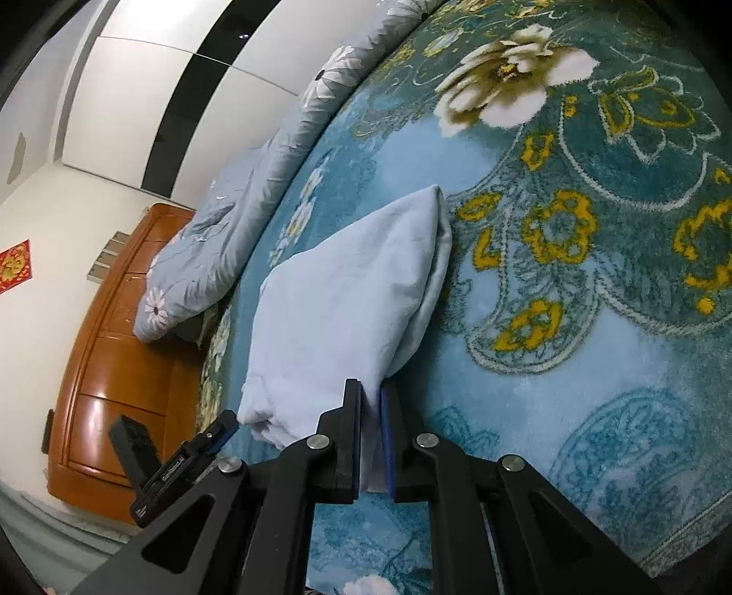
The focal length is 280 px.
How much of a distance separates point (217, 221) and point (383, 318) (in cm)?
104.8

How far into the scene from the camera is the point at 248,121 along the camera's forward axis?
52.49 inches

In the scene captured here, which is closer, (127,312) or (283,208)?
(283,208)

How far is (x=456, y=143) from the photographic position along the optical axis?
0.529 ft

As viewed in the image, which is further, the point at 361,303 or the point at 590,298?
the point at 361,303

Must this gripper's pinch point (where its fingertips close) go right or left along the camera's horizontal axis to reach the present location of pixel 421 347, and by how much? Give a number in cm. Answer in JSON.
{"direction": "right", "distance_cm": 2.9}

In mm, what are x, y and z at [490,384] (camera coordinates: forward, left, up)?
(110, -54, -30)

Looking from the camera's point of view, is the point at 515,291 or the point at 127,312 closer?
the point at 515,291

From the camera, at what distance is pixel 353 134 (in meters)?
0.35

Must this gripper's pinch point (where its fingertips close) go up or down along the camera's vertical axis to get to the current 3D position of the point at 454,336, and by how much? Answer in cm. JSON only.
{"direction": "up", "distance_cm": 2.6}

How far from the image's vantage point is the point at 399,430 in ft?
0.28

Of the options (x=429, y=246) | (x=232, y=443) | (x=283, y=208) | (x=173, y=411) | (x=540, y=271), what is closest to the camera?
(x=540, y=271)

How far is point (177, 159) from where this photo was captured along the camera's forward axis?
1.37 m

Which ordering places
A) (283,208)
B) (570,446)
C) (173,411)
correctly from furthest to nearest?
(173,411) → (283,208) → (570,446)

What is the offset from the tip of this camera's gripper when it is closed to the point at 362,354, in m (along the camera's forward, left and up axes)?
(0.001, 0.003, 0.019)

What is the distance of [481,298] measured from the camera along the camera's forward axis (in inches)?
4.85

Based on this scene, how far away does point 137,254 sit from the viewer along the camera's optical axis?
1068 mm

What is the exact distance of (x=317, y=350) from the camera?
0.16m

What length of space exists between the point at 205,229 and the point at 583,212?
113.1 cm

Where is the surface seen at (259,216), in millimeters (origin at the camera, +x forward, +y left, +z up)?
(626, 261, 244)

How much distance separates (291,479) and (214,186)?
147.0 centimetres

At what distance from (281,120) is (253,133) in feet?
0.64

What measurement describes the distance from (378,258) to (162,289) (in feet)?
3.19

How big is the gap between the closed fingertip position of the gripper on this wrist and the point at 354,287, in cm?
5.8

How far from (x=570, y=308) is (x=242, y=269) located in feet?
2.56

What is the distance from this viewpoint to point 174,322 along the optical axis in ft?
2.60

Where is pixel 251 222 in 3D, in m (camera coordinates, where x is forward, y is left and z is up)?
(0.640, 0.288, 0.234)
